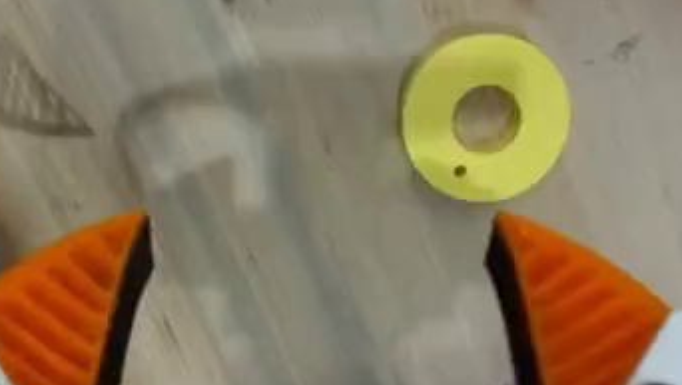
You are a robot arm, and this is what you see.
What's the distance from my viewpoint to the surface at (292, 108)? 39.5 cm
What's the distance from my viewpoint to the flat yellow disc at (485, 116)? 40.4 cm
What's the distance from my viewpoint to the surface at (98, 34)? 37.9 cm
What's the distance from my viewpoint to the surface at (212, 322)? 41.5 cm
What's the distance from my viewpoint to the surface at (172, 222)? 40.2 cm
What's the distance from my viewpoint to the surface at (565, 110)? 39.3 cm
